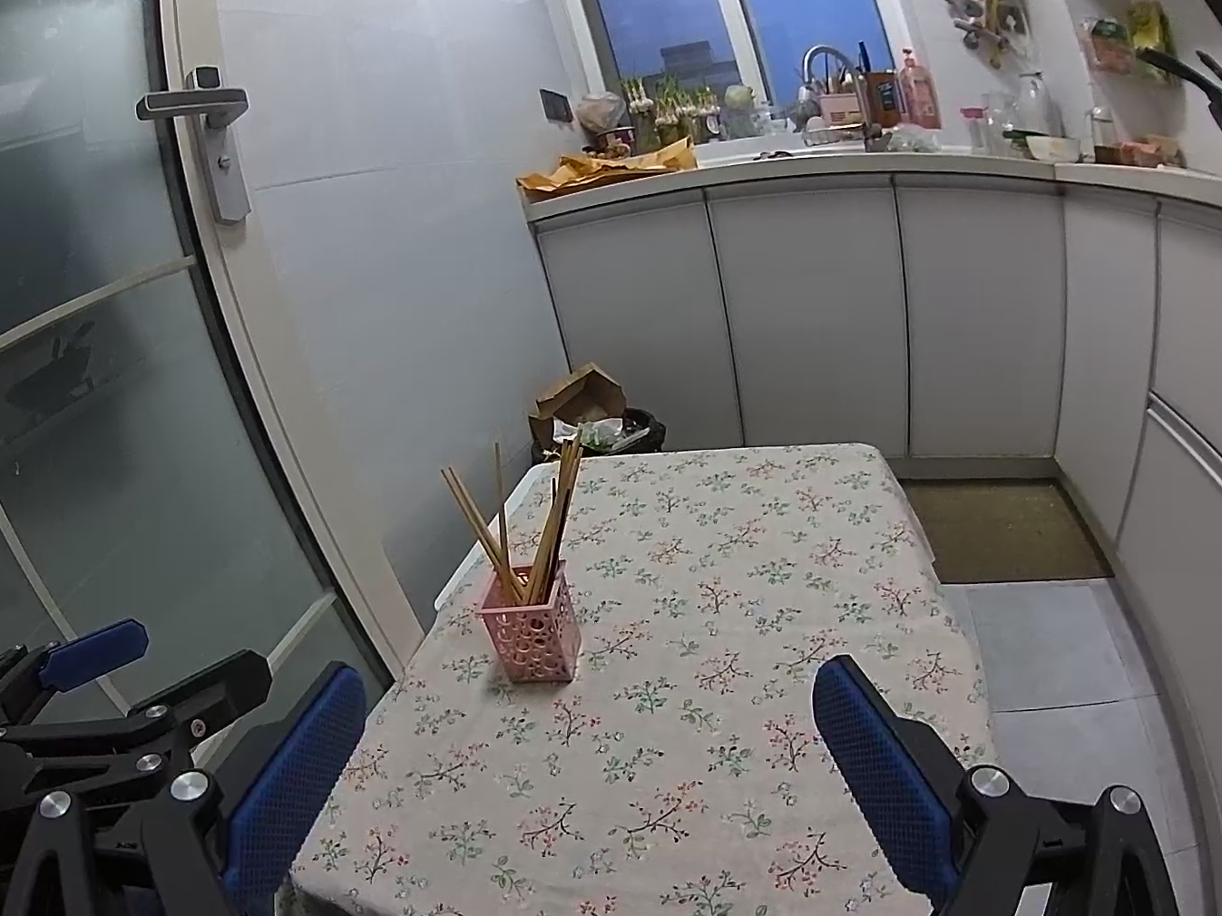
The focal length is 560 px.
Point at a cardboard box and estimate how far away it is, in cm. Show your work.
Location: (588, 393)
Edges: (530, 425), (618, 382)
Size in the image = √((618 − 530)² + (425 − 382)²) = 98 px
Physical size ≈ 21.0 cm
Depth = focal length × physical size ÷ size in the image = 560 × 21.0 ÷ 98 = 120.0 cm
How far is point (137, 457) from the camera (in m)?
0.34
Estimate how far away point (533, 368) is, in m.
1.19
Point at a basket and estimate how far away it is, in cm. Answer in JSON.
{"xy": [537, 642], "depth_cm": 53.0}
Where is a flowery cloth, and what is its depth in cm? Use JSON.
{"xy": [648, 842], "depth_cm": 37.3}
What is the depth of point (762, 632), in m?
0.54
